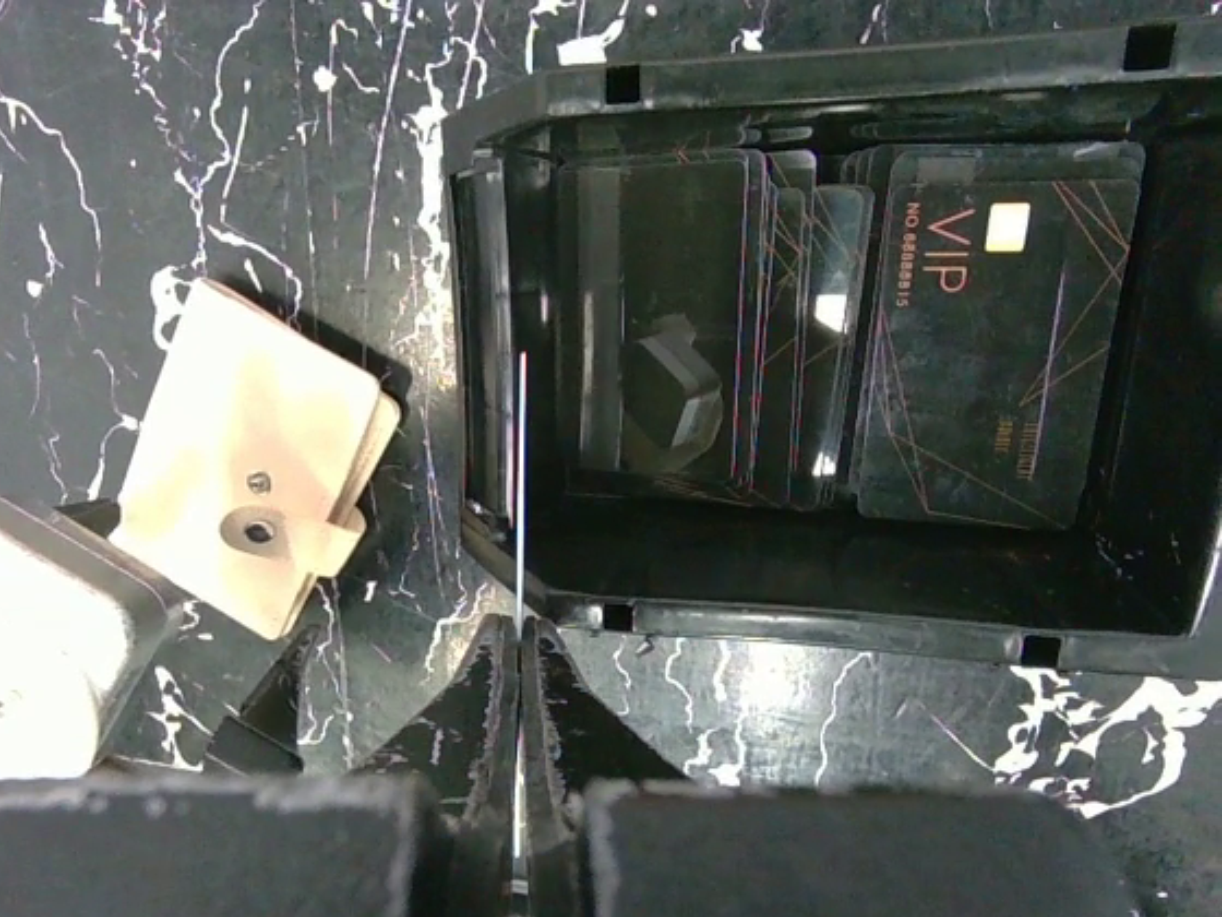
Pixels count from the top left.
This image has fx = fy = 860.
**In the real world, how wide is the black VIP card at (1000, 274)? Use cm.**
~5.5 cm

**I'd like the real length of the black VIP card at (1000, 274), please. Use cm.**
~8.4 cm

